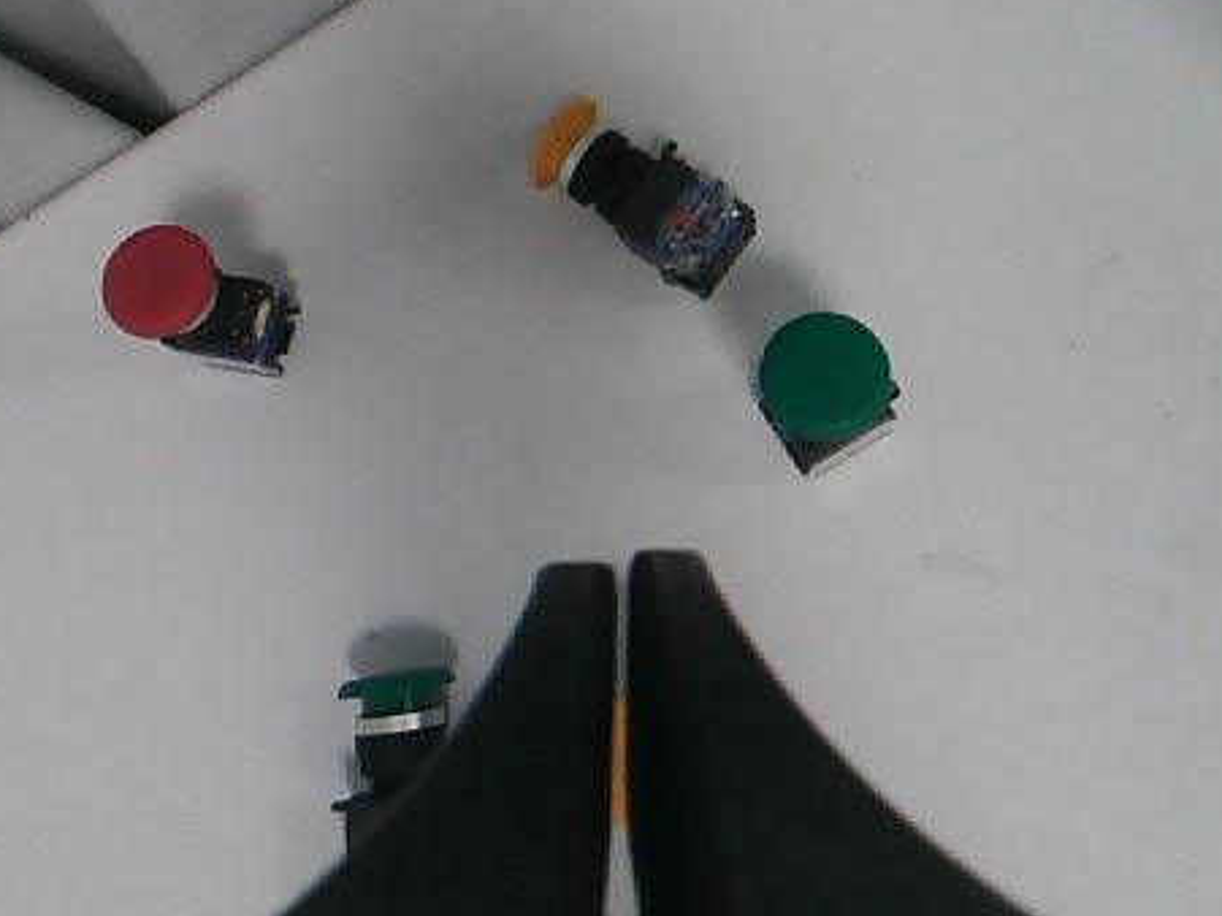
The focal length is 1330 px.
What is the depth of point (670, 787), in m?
0.088
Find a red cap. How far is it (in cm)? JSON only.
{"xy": [158, 280], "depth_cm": 43.2}
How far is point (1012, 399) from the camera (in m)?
0.452
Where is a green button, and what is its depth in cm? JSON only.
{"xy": [827, 383], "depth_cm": 38.7}
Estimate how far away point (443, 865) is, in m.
0.071
